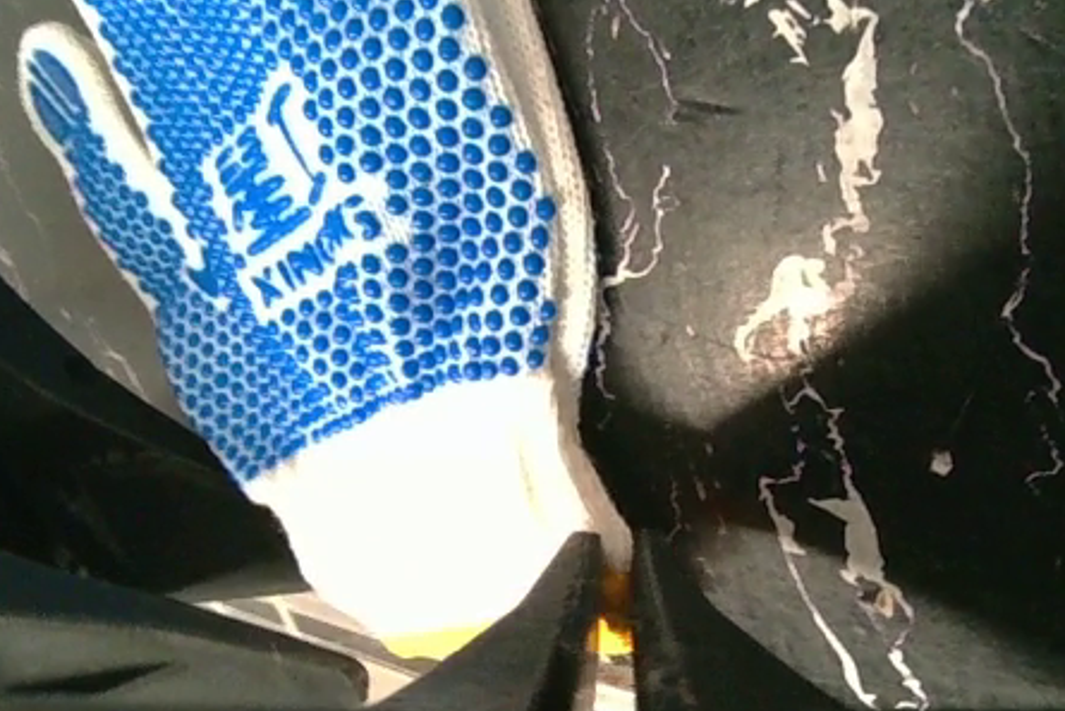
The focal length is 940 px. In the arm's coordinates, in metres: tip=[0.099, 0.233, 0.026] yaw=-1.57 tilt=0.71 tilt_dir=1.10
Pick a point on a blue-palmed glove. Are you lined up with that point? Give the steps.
Blue-palmed glove: at (307, 132)
Where the gripper would land if lowered straight down: (683, 503)
Offset right in the image ≈ -0.067 m
Offset up in the image ≈ 0.055 m
Image right, in the arm's axes = (cos(yaw), sin(yaw)) = (cos(-1.57), sin(-1.57)) = (0.001, -1.000)
Image up, in the arm's axes = (-sin(yaw), cos(yaw)) = (1.000, 0.001)
Move = offset right * image right + offset up * image up = -0.067 * (0.001, -1.000) + 0.055 * (1.000, 0.001) = (0.055, 0.067) m
Target = tip + move = (0.099, 0.233) + (0.055, 0.067) = (0.154, 0.300) m
Distance to move = sqrt(0.055^2 + 0.067^2) = 0.087 m
Lined up (within 0.02 m)? 0.087 >= 0.02, so no
